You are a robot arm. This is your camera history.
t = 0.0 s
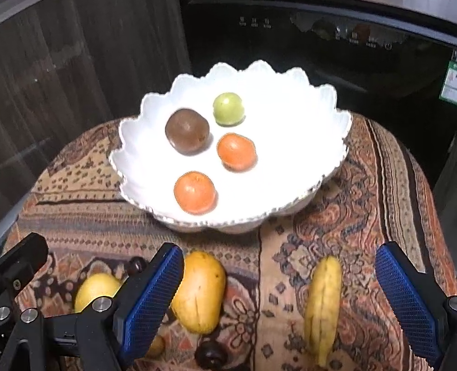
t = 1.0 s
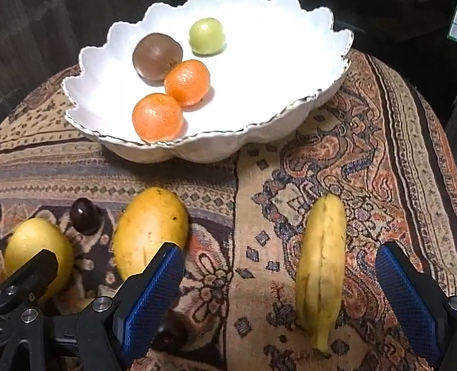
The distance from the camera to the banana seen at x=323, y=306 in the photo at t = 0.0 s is 0.20 m.
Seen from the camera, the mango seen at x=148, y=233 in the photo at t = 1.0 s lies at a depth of 0.17 m.
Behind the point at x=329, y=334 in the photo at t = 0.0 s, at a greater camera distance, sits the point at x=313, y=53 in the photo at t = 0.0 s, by 0.24 m.
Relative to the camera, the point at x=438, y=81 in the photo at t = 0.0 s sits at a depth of 0.32 m.
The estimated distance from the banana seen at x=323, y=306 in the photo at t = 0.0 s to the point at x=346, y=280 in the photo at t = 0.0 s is 0.05 m.
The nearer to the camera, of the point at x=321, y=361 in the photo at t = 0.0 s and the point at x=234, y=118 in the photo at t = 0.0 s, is the point at x=321, y=361 in the photo at t = 0.0 s.
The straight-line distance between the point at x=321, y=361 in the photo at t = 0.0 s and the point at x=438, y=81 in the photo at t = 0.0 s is 0.40 m.
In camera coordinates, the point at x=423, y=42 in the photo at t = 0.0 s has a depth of 0.29 m.
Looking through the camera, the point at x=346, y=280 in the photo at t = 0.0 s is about 0.24 m away.
